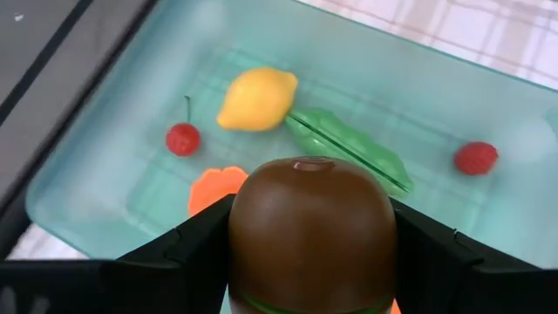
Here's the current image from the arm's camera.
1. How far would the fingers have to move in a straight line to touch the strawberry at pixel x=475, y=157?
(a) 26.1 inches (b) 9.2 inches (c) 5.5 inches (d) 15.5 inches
(c)
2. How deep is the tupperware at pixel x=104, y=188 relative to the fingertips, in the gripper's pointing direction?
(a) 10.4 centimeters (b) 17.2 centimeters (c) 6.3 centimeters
(a)
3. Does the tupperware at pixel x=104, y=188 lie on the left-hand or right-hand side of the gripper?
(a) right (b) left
(b)
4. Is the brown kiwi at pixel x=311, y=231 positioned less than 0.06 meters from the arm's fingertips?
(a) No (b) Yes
(b)
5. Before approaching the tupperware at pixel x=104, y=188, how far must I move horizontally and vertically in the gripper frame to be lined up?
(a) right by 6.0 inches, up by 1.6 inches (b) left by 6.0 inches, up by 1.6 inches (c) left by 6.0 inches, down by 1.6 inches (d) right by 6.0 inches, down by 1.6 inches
(c)
